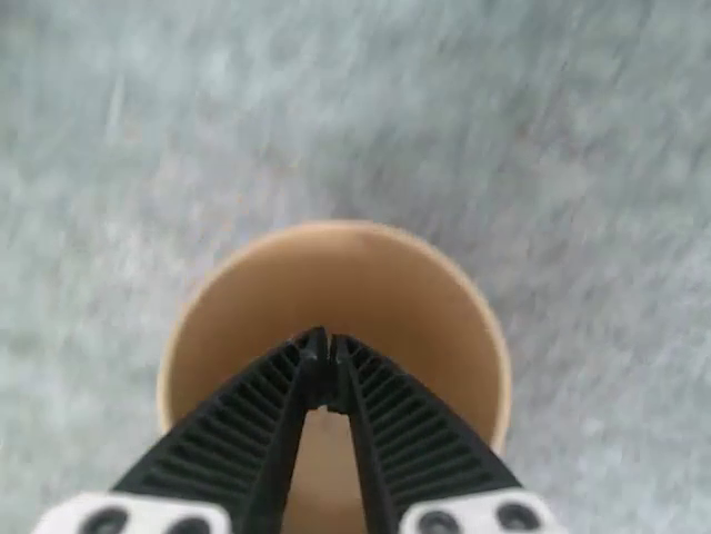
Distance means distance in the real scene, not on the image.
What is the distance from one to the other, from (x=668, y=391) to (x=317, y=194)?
15.0 cm

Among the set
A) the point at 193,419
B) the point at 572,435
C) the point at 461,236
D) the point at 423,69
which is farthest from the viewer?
the point at 572,435

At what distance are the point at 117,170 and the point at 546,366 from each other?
0.16 m

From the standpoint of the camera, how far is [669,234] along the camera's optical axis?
0.527 ft

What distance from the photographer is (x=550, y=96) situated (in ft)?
0.47

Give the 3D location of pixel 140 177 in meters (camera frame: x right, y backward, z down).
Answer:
(-0.072, -0.159, -0.029)

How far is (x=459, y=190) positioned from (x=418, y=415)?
7.9 centimetres

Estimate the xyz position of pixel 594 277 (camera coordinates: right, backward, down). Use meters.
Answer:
(0.076, -0.169, 0.003)

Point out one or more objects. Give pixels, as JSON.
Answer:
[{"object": "single paper cup", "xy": [334, 279]}]

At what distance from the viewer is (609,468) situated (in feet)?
0.69

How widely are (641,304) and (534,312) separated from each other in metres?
0.04

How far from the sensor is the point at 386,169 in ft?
0.51

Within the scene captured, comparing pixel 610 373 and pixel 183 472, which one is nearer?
pixel 183 472

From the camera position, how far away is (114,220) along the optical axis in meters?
0.17

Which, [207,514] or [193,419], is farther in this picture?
[193,419]

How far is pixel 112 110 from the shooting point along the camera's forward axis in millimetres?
150

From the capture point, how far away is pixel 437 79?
0.463 ft

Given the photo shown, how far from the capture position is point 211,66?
0.14 metres
